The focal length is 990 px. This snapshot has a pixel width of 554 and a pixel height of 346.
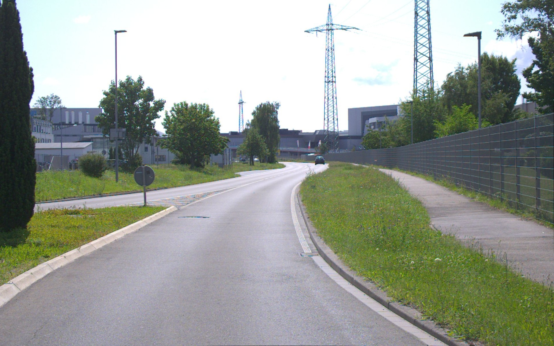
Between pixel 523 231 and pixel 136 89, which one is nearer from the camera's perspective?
pixel 523 231

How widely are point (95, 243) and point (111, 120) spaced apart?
51.2m

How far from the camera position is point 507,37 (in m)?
26.7

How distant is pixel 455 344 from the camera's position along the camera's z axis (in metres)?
7.75

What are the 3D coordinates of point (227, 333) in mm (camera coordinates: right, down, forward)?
(-418, 1432, 8704)

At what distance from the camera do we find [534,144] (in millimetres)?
21140

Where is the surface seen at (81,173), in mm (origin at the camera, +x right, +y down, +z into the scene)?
(-8960, 174, 45733)

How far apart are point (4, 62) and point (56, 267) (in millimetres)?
5197

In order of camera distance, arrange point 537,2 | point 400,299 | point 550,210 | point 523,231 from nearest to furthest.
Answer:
point 400,299
point 523,231
point 550,210
point 537,2

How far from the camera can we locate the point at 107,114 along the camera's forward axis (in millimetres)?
66678

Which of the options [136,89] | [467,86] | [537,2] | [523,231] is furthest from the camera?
[467,86]

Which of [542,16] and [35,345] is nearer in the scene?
[35,345]

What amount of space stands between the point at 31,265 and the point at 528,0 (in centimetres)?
1760

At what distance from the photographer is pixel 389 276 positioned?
453 inches

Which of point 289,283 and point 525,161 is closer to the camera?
point 289,283

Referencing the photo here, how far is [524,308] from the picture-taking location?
337 inches

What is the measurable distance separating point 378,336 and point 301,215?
17.1 metres

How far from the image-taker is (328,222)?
66.5 ft

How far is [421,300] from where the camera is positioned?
976cm

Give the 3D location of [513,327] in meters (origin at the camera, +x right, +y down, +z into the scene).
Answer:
(1.93, 1.28, 8.01)

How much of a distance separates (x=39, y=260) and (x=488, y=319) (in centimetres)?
801

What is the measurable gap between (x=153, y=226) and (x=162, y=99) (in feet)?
150

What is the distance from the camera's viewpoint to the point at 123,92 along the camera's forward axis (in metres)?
66.7
